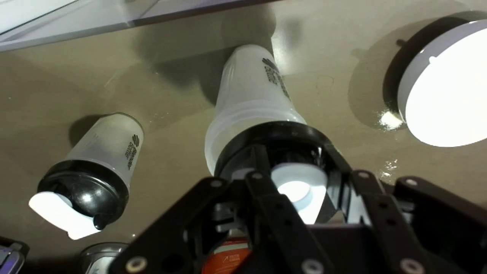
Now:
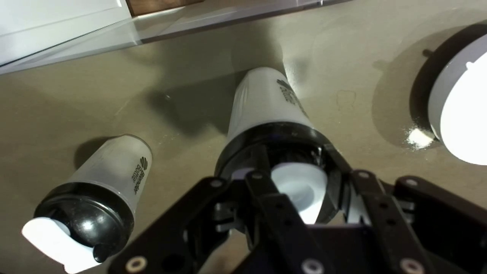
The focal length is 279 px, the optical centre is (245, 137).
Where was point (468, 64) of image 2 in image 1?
[431, 58]
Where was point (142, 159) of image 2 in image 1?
[134, 136]
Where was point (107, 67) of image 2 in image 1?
[98, 48]
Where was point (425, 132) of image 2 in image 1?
[395, 115]
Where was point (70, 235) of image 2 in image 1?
[72, 207]
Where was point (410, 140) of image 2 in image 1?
[382, 122]
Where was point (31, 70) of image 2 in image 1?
[22, 50]
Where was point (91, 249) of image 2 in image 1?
[91, 218]
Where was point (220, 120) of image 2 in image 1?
[207, 100]
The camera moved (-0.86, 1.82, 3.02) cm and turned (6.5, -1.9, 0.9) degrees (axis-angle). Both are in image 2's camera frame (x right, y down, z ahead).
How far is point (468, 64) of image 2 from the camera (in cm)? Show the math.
Same point in image 1: (431, 58)
Lens distortion: small
With the camera's turn undone = (431, 58) rotated by (-6.5, 1.9, -0.9) degrees = (439, 87)
Shift in x = 439 - 468 = -29 px
Pixels from centre = 439 - 245 = 194 px
Depth = (focal length * move right - pixels from centre * move ahead) / shift = (279 * (-0.86) - 194 * 3.02) / (-29) = (-239.94 - 585.88) / (-29) = -825.82 / (-29) = 28.5 cm
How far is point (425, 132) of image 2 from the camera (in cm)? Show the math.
Same point in image 1: (395, 115)
Lens distortion: small
With the camera's turn undone = (395, 115) rotated by (-6.5, 1.9, -0.9) degrees = (407, 144)
Shift in x = 407 - 425 = -18 px
Pixels from centre = 407 - 245 = 162 px
Depth = (focal length * move right - pixels from centre * move ahead) / shift = (279 * (-0.86) - 162 * 3.02) / (-18) = (-239.94 - 489.24) / (-18) = -729.18 / (-18) = 40.5 cm
